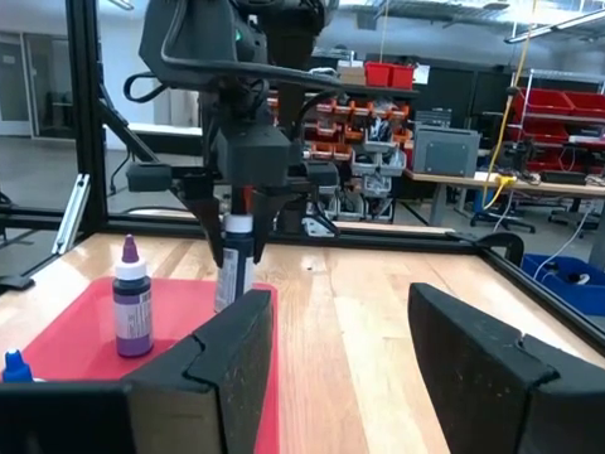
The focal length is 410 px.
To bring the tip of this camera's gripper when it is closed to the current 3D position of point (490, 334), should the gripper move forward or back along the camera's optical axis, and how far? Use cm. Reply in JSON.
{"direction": "back", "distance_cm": 3.5}

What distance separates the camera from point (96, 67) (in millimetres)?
644

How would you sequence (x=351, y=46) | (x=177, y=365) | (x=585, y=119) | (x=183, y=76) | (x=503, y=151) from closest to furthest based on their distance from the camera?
(x=177, y=365)
(x=183, y=76)
(x=503, y=151)
(x=585, y=119)
(x=351, y=46)

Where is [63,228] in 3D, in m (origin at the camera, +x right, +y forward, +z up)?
(-0.386, 0.655, -0.003)

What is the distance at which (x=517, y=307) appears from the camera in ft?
1.913

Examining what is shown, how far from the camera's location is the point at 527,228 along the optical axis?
11.350ft

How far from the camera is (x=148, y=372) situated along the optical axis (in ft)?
0.197

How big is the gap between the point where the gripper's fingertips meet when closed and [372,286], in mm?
520

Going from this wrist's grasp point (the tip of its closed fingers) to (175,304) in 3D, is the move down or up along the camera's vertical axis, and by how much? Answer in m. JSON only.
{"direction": "down", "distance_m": 0.064}

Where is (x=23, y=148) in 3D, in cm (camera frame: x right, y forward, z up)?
(-287.8, 416.3, 81.2)

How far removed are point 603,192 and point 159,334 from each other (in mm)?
2448

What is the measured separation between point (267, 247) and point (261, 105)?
1.418 ft

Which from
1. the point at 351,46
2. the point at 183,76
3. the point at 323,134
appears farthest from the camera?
the point at 351,46

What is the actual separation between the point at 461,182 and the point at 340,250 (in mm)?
1488

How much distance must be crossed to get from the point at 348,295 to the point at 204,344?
1.717 feet

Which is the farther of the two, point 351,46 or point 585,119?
point 351,46

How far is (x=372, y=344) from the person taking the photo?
461 millimetres

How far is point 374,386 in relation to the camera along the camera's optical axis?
0.391 meters

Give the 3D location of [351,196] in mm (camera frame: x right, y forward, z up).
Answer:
(261, 2216, 167)

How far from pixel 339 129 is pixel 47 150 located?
339.5 cm

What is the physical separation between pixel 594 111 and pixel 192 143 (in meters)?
3.101

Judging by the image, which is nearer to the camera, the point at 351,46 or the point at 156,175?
the point at 156,175

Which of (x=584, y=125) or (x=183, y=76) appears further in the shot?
(x=584, y=125)

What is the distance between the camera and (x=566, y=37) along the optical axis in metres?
4.221

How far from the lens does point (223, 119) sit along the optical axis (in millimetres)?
329

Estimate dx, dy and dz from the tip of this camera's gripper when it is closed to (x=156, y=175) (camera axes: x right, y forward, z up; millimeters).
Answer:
(-123, 207, 58)

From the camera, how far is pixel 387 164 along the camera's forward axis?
215.7 centimetres
